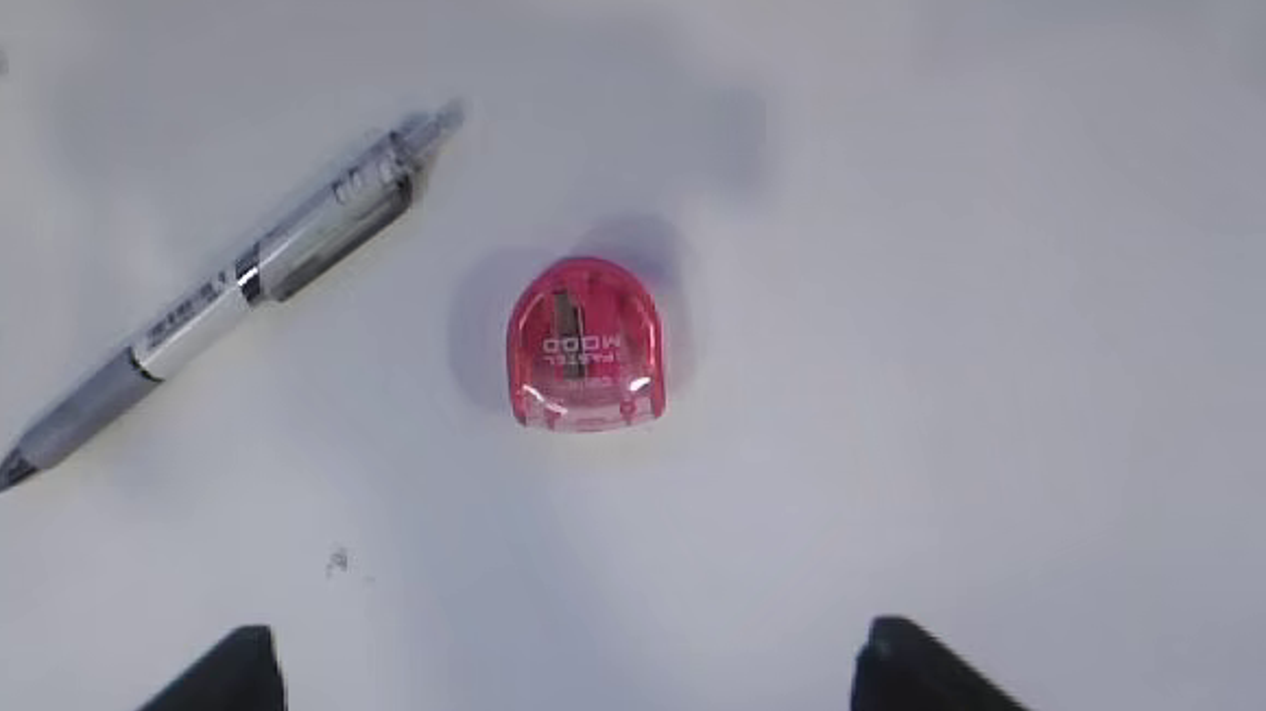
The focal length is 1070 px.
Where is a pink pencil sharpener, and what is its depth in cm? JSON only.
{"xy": [583, 347], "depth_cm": 24.3}
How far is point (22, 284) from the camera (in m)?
0.270
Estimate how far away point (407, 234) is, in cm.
25.9
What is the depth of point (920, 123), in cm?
24.3
